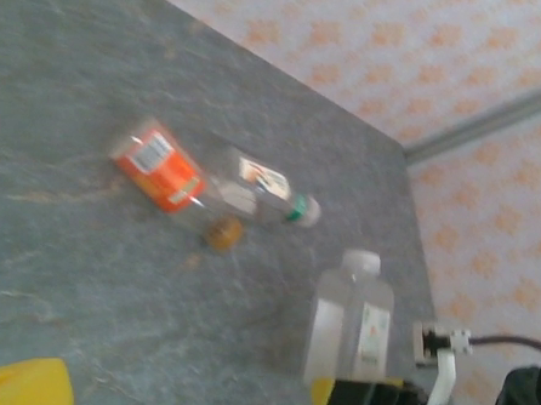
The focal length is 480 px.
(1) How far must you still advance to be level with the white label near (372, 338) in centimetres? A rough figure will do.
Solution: 29 cm.
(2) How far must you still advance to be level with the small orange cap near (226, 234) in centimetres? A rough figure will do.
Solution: 36 cm.
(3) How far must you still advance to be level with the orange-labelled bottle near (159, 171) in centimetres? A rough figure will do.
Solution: 34 cm.
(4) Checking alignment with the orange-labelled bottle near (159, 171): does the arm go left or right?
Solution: Left.
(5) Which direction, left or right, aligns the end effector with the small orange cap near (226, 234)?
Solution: Left.
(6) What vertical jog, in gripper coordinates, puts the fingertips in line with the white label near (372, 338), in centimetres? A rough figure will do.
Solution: Down 26 cm.
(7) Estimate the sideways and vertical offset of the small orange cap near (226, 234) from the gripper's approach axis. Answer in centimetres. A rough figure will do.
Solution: Left 8 cm, then down 19 cm.
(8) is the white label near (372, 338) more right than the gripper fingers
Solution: Yes.
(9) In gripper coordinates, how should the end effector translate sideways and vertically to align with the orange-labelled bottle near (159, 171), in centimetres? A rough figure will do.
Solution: Left 13 cm, then down 11 cm.
